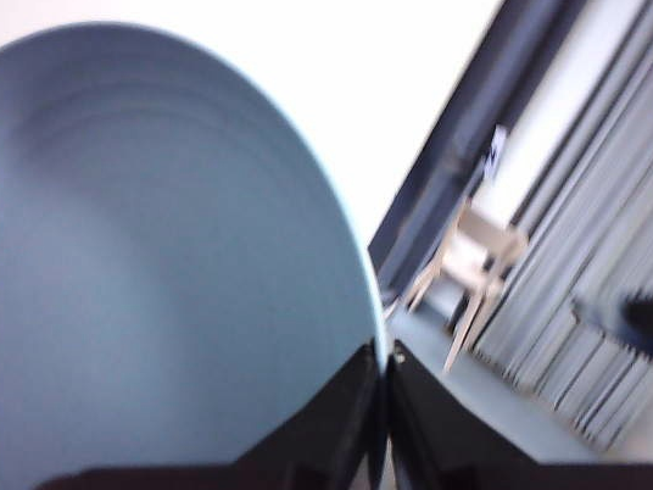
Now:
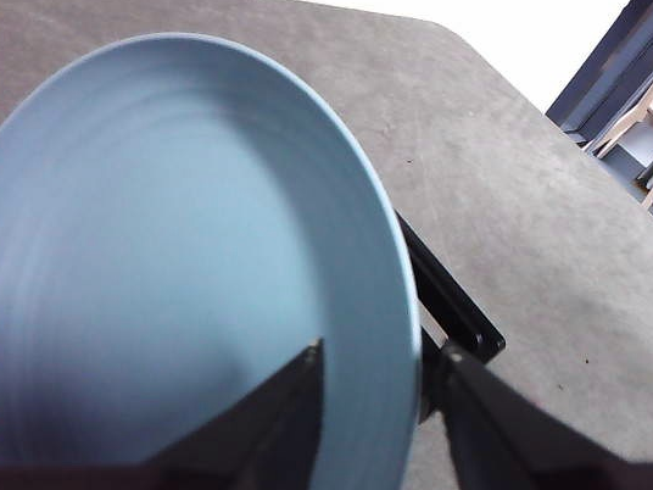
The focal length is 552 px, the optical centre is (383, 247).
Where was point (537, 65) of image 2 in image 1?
hidden
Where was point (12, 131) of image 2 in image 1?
out of view
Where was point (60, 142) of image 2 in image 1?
out of view
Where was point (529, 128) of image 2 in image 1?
hidden
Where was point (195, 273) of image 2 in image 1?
out of view
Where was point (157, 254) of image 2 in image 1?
out of view
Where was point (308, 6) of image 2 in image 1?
hidden
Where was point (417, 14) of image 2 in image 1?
hidden
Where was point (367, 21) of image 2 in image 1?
hidden
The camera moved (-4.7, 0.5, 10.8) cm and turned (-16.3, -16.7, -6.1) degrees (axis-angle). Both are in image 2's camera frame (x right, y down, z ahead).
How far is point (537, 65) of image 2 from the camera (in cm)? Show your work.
In image 1: hidden, so can't triangulate
Depth ≈ 121.7 cm
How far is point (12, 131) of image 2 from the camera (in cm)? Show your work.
In image 1: out of view, so can't triangulate
Depth ≈ 17.7 cm
